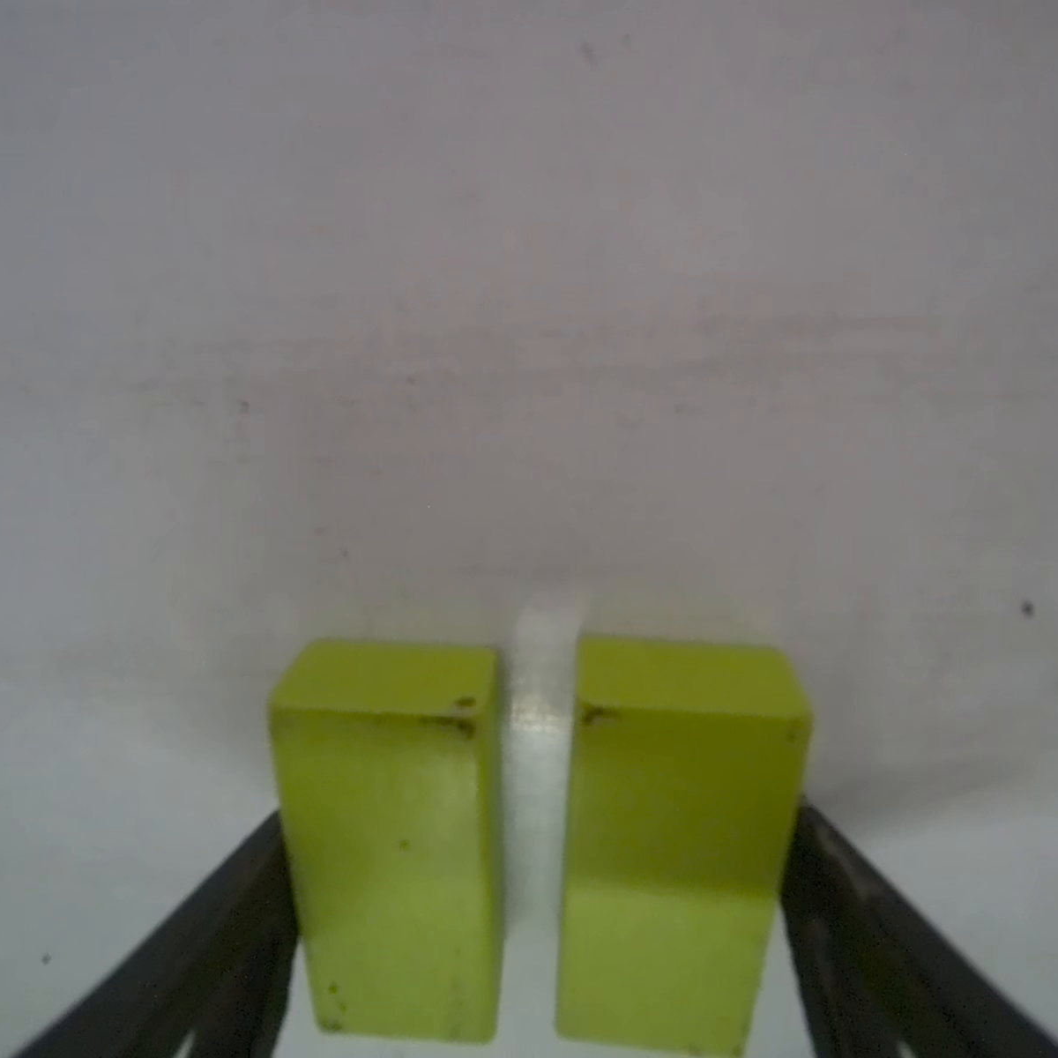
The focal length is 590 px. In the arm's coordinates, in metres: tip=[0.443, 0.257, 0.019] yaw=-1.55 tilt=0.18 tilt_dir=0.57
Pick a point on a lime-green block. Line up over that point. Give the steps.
Lime-green block: at (387, 736)
Going straight down, the gripper lands at: (538, 814)
Error right in the picture: about -0.017 m
Error up in the picture: about 0.028 m
Picture right, in the arm's axes = (cos(yaw), sin(yaw)) = (cos(-1.55), sin(-1.55)) = (0.021, -1.000)
Picture up, in the arm's axes = (-sin(yaw), cos(yaw)) = (1.000, 0.021)
Move = error right * picture right + error up * picture up = -0.017 * (0.021, -1.000) + 0.028 * (1.000, 0.021) = (0.028, 0.018) m
Target = tip + move = (0.443, 0.257) + (0.028, 0.018) = (0.471, 0.275) m
Distance to move = sqrt(0.028^2 + 0.018^2) = 0.033 m
Already lined up (within 0.02 m)? 0.033 >= 0.02, so no
